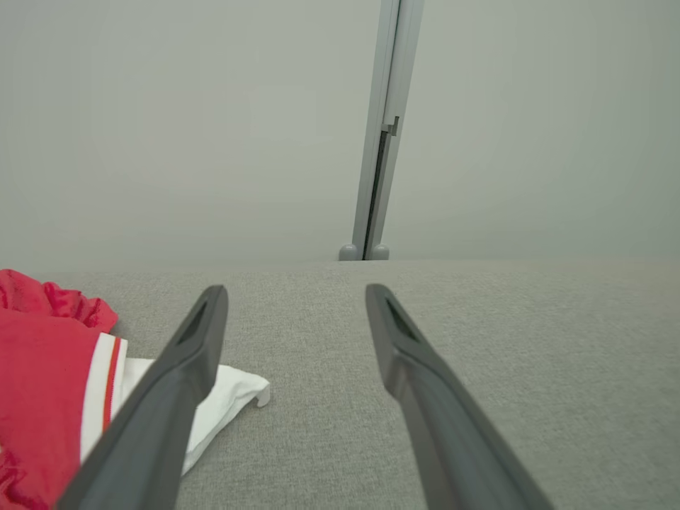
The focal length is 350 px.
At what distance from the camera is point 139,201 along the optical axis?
2.072ft

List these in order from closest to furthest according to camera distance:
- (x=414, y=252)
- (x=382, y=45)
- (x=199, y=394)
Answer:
(x=199, y=394), (x=382, y=45), (x=414, y=252)

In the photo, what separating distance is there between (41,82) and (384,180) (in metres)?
0.617

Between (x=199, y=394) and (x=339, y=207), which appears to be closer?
(x=199, y=394)

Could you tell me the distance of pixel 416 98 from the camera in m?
0.654

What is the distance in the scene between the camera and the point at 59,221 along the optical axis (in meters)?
0.614

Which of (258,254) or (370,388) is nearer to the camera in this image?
(370,388)

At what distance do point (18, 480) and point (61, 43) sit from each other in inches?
25.08

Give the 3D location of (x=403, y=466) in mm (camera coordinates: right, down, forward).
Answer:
(35, 116, 189)

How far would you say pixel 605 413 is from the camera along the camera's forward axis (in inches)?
9.36

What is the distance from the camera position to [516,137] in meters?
0.724

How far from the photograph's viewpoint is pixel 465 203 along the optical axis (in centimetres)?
77.3

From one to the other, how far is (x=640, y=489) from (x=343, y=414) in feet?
0.549

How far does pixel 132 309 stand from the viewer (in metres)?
0.298

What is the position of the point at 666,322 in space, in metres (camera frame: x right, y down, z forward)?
(0.313, 0.065, 0.353)

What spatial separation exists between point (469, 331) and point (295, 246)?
49.1 centimetres

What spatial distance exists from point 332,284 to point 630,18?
2.464ft

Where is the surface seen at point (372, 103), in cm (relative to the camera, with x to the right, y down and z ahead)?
(5.6, -27.2, 64.4)

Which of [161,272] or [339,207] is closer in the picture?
[161,272]

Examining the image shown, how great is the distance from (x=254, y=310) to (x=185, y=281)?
0.102m

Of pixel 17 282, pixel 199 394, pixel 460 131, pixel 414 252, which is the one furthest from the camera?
pixel 414 252

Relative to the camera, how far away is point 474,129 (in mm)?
700

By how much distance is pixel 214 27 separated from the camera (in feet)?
1.761
